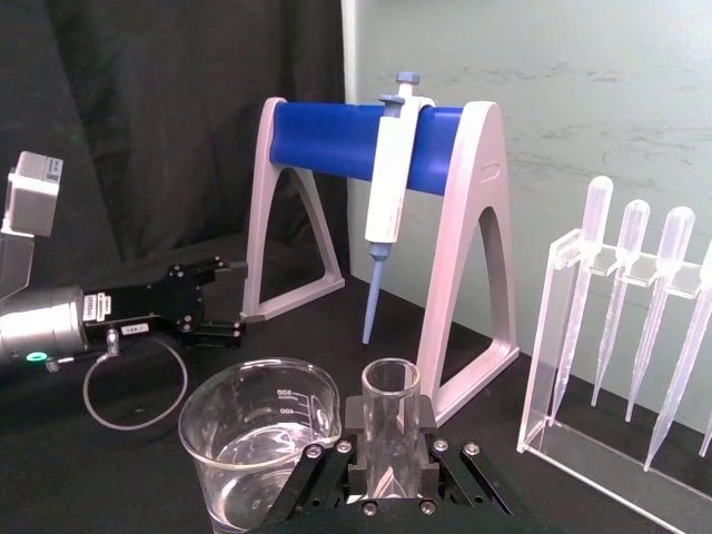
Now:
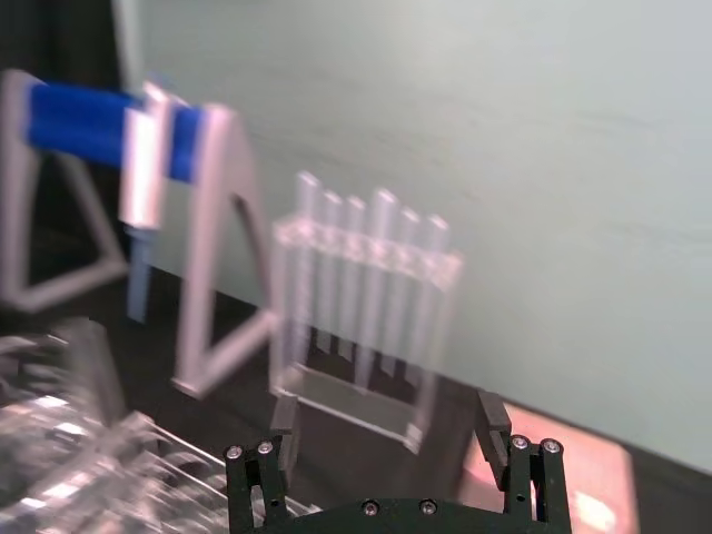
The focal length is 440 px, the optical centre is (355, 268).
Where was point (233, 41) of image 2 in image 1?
[455, 48]
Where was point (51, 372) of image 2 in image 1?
[294, 396]
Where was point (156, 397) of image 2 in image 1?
hidden
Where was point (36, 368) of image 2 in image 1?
[280, 392]
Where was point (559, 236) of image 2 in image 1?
out of view
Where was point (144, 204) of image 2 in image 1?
[389, 218]
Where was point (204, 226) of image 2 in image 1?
[453, 243]
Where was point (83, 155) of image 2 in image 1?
[318, 170]
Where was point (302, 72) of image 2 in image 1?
[535, 69]
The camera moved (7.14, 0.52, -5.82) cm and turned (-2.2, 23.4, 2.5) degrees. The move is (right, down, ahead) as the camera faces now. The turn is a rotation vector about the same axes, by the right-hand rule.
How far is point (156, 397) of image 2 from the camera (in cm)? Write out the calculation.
In image 1: hidden, so can't triangulate
Depth ≈ 46.4 cm
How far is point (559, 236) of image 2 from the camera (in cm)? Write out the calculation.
In image 1: out of view, so can't triangulate
Depth ≈ 67.9 cm
